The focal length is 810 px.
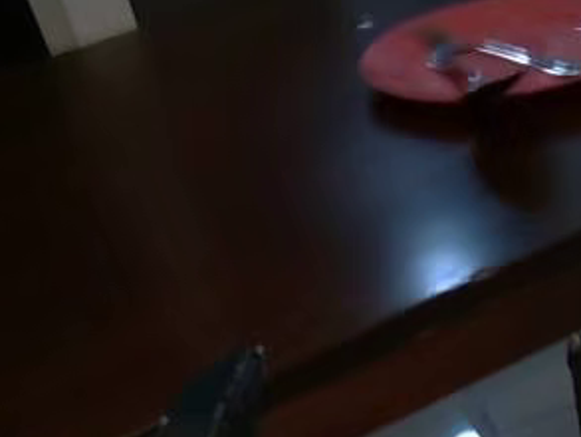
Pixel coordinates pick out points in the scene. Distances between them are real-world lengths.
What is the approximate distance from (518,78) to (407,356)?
236 mm

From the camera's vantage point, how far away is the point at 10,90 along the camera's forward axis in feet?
2.895

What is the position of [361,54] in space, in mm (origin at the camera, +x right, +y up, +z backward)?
(57, 127, -645)

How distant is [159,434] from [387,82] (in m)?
0.478

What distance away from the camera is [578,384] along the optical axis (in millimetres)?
101

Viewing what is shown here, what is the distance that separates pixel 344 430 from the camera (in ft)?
1.143

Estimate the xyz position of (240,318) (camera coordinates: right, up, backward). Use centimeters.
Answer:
(-2.1, -4.4, -36.1)

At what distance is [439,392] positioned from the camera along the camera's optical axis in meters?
0.358

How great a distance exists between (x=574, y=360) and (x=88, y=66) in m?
0.821

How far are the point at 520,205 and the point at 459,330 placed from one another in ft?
0.253

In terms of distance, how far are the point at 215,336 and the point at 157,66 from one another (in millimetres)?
516

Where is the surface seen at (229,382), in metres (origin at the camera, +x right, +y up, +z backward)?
(-0.007, -0.019, -0.098)

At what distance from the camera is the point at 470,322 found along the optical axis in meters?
0.350

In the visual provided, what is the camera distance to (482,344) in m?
0.357

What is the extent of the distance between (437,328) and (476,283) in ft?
0.085

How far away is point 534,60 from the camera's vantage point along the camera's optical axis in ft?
1.733

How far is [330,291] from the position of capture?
36.5 centimetres

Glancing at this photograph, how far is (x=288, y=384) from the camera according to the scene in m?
0.330
